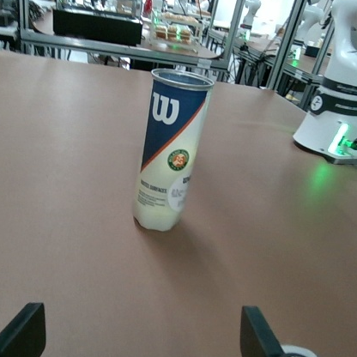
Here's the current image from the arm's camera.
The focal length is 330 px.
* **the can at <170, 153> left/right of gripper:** right
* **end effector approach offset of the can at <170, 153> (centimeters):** 26.3
